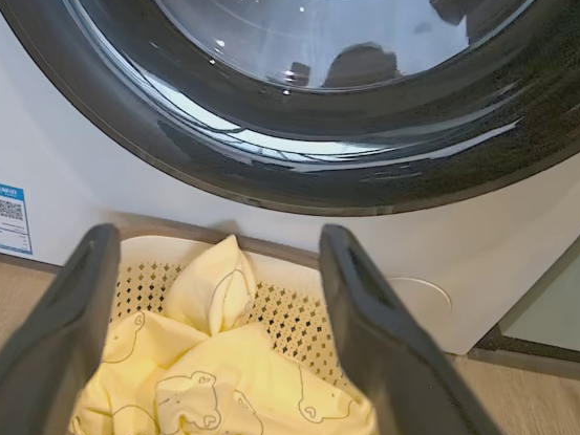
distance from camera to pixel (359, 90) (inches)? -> 14.9 inches
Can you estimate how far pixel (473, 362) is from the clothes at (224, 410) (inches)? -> 15.3 inches
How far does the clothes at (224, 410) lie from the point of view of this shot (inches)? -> 15.9 inches
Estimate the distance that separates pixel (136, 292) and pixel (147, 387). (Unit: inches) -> 3.6 inches
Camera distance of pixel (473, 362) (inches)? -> 26.8 inches
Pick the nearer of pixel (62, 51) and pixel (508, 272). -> pixel (62, 51)
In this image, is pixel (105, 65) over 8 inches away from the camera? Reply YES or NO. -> YES
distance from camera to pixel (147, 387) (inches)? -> 18.3 inches
